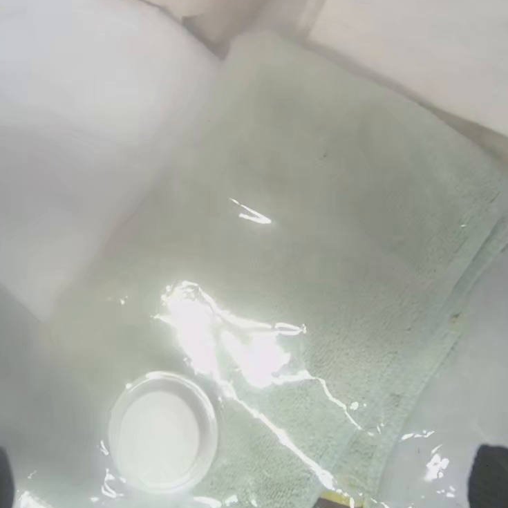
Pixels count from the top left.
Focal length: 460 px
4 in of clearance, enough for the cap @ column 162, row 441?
Yes
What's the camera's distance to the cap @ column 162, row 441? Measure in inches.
Roughly 8.9 in
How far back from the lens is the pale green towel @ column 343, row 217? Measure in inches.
Roughly 9.3 in
